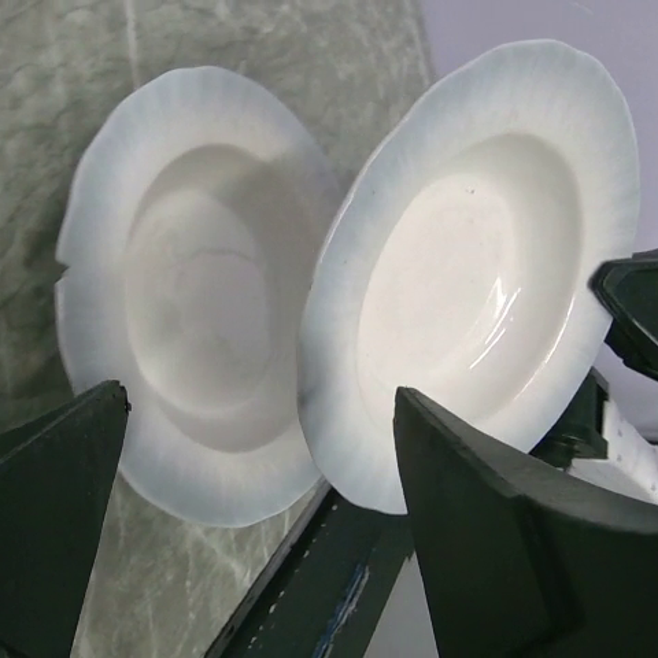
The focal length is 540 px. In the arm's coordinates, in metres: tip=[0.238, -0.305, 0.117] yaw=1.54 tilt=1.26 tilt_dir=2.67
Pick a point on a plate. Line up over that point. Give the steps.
Plate: pixel (476, 225)
Spot straight below the gripper: (52, 399)
Offset right in the image ≈ 0.102 m
Offset up in the image ≈ 0.074 m
Image right, in the arm's axes = (cos(yaw), sin(yaw)) = (cos(1.54), sin(1.54)) = (0.031, 1.000)
Image up, in the arm's axes = (-sin(yaw), cos(yaw)) = (-1.000, 0.031)
Move = offset right · image right + offset up · image up = 0.102 · (0.031, 1.000) + 0.074 · (-1.000, 0.031) = (-0.071, 0.104) m
Target = tip + move = (0.238, -0.305) + (-0.071, 0.104) = (0.167, -0.201) m
Length of the move = √((-0.071)² + 0.104²) = 0.126 m
Already lined up (within 0.02 m)? 0.126 ≥ 0.02, so no
